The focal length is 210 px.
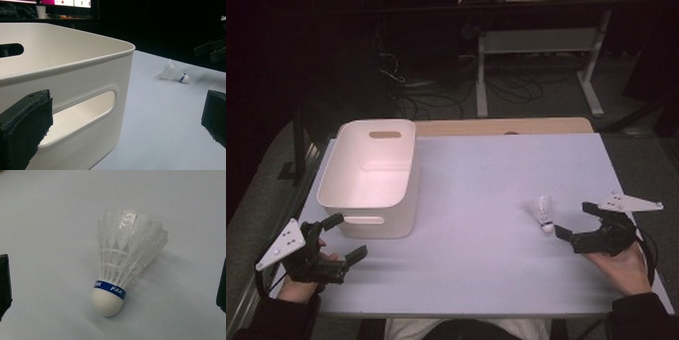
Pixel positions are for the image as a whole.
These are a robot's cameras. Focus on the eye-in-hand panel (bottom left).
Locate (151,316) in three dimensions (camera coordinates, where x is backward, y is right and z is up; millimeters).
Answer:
(-168, 29, -46)

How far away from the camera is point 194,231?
0.730 feet

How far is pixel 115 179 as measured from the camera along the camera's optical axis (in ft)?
1.00

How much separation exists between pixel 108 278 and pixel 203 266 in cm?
8.8

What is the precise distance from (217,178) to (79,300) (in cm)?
24.0

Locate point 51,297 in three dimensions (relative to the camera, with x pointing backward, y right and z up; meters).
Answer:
(-0.183, -0.054, -0.037)

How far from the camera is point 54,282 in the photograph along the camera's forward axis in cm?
19.2

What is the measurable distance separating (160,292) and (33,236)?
14.9 centimetres

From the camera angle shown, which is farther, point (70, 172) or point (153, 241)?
point (70, 172)

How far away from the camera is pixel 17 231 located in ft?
0.80

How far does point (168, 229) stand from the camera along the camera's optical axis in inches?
8.98

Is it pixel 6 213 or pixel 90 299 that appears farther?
pixel 6 213

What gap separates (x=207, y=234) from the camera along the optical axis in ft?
0.72

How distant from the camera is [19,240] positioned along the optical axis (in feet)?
0.76

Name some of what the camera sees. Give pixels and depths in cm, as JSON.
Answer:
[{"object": "shuttlecock", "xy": [124, 259], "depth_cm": 16.6}]

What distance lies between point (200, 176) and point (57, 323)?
259 millimetres

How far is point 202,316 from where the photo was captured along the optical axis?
16.5cm

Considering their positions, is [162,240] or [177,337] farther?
[162,240]
